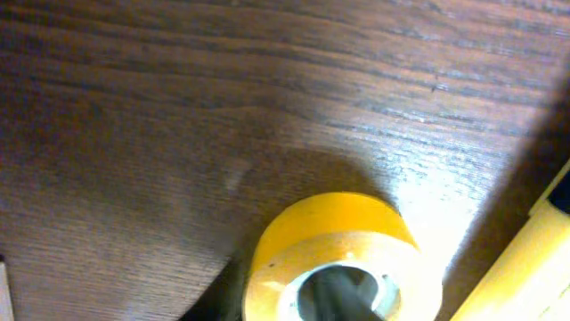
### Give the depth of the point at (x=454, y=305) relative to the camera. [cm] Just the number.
10.4

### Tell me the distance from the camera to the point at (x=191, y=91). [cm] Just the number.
7.7

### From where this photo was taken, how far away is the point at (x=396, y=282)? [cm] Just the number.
7.6

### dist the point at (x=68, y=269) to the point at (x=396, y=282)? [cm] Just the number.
11.1

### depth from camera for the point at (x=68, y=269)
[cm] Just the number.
10.3

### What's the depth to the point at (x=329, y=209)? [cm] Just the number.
7.9

